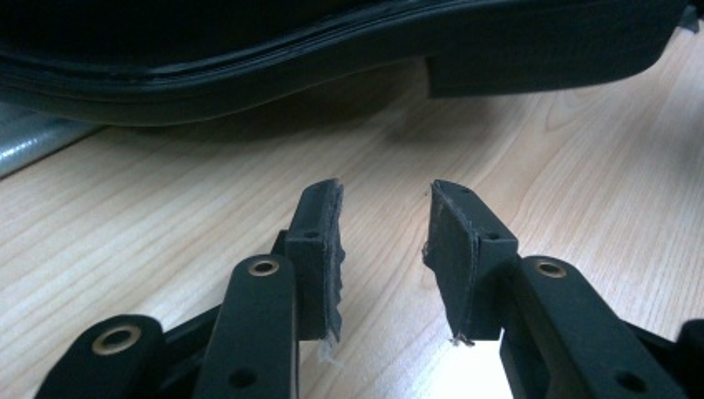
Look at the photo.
Question: Is it pixel (185, 100) or pixel (432, 177) that's farther from the camera?
Answer: pixel (432, 177)

Question: Is pixel (208, 260) in front of pixel (679, 177), as seen from the camera? (Y/N)
Answer: Y

Question: Say the depth of pixel (93, 152). Report lengths in millimetres.
Answer: roughly 158 millimeters

Question: which one closer to camera, pixel (155, 255) or pixel (435, 152)?
Answer: pixel (155, 255)

